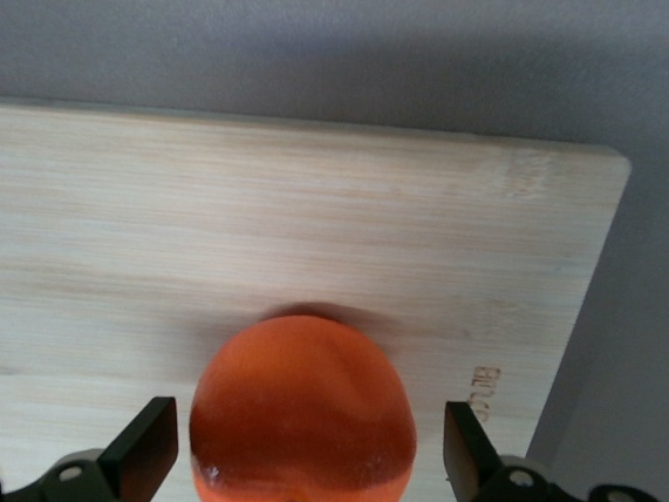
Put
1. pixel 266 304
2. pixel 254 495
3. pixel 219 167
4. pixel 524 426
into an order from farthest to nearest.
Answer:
pixel 524 426, pixel 266 304, pixel 219 167, pixel 254 495

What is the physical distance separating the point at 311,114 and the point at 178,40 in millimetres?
46

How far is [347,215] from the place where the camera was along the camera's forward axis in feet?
0.49

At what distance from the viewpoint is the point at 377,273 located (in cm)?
15.9

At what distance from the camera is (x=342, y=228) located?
152 mm

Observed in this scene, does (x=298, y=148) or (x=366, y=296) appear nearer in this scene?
(x=298, y=148)

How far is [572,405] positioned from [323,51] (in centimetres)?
18.0

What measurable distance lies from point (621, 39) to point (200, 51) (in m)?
0.13

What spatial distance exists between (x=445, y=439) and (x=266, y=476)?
0.06m

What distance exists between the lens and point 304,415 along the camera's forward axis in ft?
0.41

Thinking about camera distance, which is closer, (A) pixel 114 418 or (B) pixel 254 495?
(B) pixel 254 495

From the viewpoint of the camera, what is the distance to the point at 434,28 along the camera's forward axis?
0.14m

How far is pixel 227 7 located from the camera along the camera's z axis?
13.7cm

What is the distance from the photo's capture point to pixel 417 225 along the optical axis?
15.0 centimetres

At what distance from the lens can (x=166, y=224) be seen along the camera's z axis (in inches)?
6.10

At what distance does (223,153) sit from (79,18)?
0.196 ft

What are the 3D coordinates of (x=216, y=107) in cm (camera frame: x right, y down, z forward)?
(-3.9, -4.7, 15.0)

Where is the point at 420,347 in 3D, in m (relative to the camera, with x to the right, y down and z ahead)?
(0.033, 0.037, 0.172)

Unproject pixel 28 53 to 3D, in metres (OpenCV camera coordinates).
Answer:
(-0.097, -0.063, 0.145)

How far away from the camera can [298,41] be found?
140mm

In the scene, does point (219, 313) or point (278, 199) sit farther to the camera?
point (219, 313)

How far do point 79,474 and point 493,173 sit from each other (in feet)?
0.45

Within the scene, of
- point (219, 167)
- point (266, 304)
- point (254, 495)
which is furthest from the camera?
point (266, 304)
